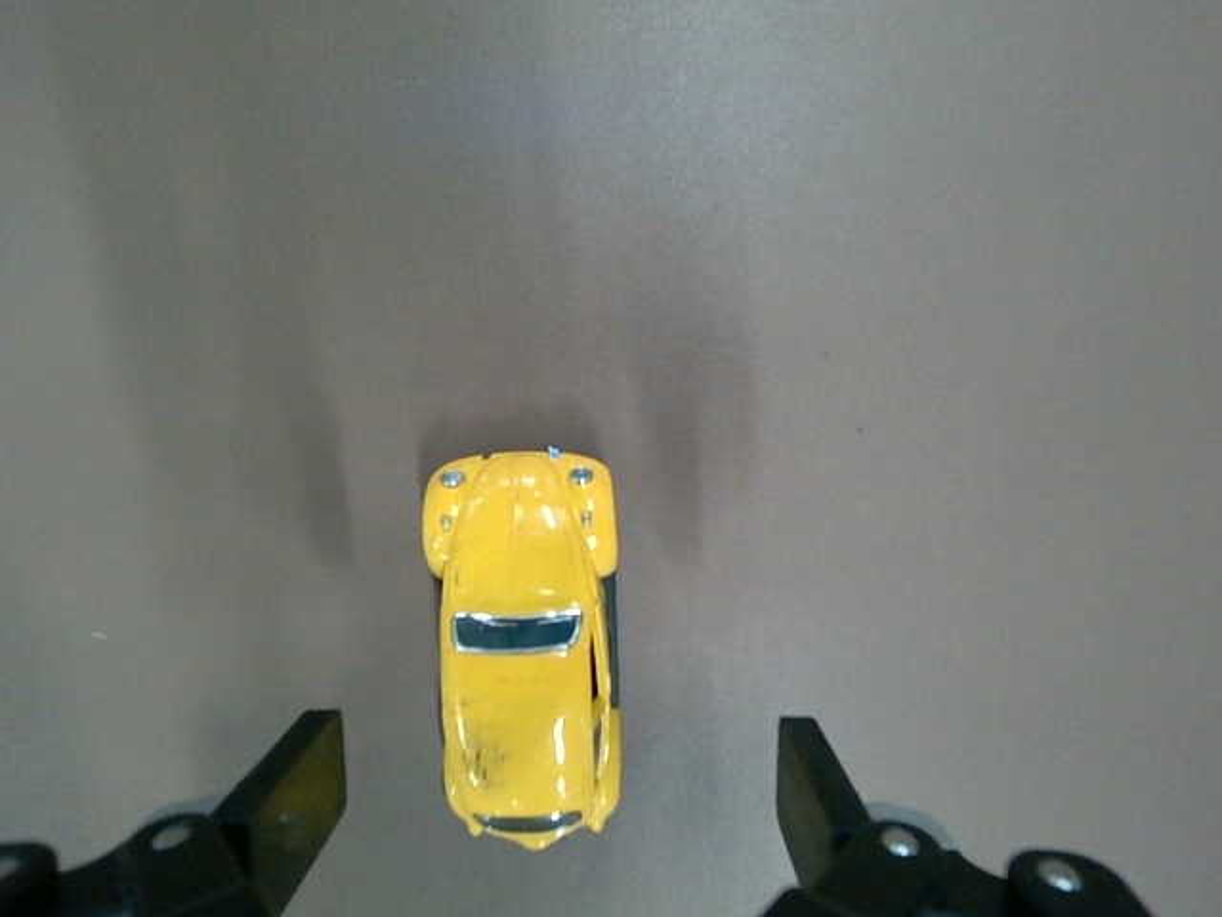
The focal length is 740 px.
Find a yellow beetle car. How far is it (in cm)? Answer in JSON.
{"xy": [520, 524], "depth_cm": 17.2}
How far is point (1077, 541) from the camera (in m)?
0.203
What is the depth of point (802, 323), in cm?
19.2
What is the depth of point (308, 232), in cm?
18.5
